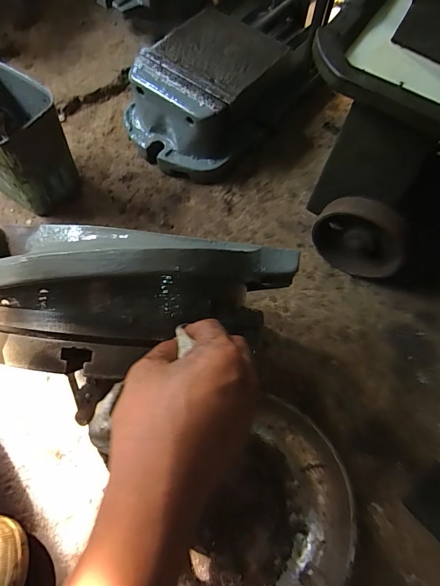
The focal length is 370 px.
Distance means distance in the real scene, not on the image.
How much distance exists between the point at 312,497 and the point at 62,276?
15.07 inches

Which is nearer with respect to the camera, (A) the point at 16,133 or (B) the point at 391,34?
(B) the point at 391,34

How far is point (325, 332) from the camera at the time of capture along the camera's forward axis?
0.541 metres

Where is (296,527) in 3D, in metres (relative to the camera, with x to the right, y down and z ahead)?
(0.090, 0.275, 0.439)

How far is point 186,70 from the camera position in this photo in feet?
1.919

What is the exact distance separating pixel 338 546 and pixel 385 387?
0.692 ft

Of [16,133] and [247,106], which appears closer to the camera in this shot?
[16,133]

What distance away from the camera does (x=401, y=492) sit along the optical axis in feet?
1.507

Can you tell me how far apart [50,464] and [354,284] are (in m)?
0.485

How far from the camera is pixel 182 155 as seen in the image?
0.623m

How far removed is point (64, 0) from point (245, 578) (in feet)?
3.611

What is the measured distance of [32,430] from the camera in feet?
1.538

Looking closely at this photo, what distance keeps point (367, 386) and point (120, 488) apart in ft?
1.400

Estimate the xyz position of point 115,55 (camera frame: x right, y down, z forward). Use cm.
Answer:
(-21.2, -48.4, 76.3)

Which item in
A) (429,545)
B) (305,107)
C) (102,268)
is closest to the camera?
(102,268)

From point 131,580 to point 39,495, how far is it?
35.4cm

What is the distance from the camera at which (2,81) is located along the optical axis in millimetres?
540

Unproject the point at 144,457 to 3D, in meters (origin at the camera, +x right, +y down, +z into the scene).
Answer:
(-0.036, 0.078, 0.177)

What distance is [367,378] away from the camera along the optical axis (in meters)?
0.520

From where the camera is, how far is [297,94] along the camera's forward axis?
0.679 m

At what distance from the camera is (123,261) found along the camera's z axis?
0.250m

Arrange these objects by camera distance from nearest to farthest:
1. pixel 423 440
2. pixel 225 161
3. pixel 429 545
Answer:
pixel 429 545, pixel 423 440, pixel 225 161

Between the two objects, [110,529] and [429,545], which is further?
[429,545]
